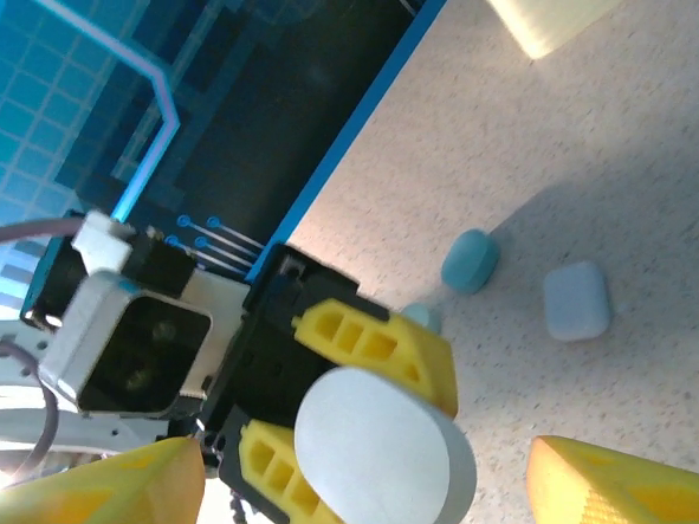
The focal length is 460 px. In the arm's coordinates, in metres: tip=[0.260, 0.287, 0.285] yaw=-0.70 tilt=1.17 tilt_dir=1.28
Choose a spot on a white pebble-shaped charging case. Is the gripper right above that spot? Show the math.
White pebble-shaped charging case: pixel (380, 455)
Going straight down, the gripper lands at: (467, 482)
Gap right in the picture ≈ -0.024 m
Gap up in the picture ≈ 0.008 m
Picture right, in the arm's axes = (cos(yaw), sin(yaw)) = (cos(-0.70), sin(-0.70)) = (0.765, -0.644)
Picture up, in the arm's axes = (-sin(yaw), cos(yaw)) = (0.644, 0.765)
Move = gap right · picture right + gap up · picture up = -0.024 · (0.765, -0.644) + 0.008 · (0.644, 0.765) = (-0.013, 0.022) m
Target = tip + move = (0.260, 0.287) + (-0.013, 0.022) = (0.247, 0.309) m
Length of the move = √((-0.013)² + 0.022²) = 0.026 m
Lined up (within 0.02 m)? 0.026 ≥ 0.02, so no
